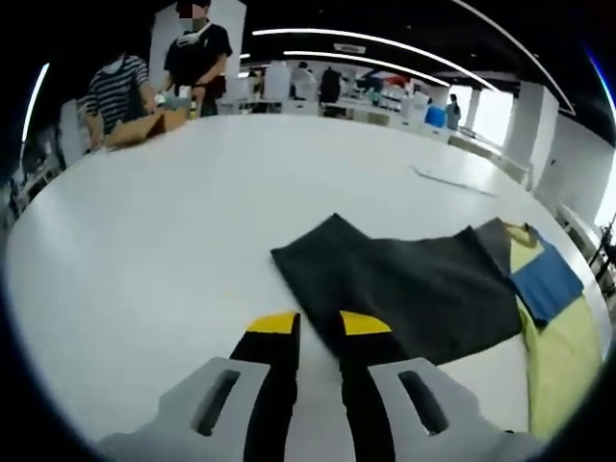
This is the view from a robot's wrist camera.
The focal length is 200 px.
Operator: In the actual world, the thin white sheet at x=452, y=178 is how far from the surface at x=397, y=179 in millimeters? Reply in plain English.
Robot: The distance from the thin white sheet at x=452, y=178 to the surface at x=397, y=179 is 186 millimetres.
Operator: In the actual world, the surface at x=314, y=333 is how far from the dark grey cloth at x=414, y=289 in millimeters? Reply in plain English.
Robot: The distance from the surface at x=314, y=333 to the dark grey cloth at x=414, y=289 is 84 millimetres.
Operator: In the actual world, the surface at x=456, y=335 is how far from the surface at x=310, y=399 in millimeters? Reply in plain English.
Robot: The distance from the surface at x=456, y=335 to the surface at x=310, y=399 is 111 millimetres.
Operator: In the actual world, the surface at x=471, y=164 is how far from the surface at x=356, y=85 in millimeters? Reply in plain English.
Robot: The distance from the surface at x=471, y=164 to the surface at x=356, y=85 is 5716 millimetres.
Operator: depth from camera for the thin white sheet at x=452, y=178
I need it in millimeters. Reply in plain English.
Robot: From the lens, the thin white sheet at x=452, y=178 is about 390 millimetres away.
